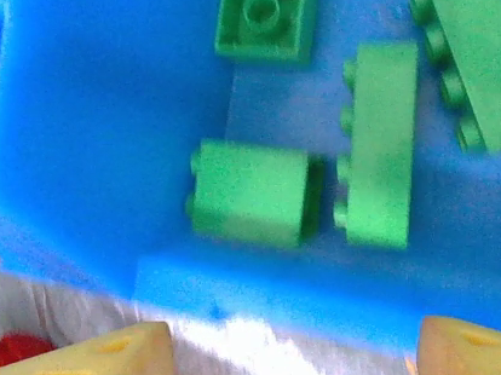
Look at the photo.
- the blue bin at column 85, row 55 relative to gripper: 49 millimetres to the left, 48 millimetres up, 42 millimetres forward
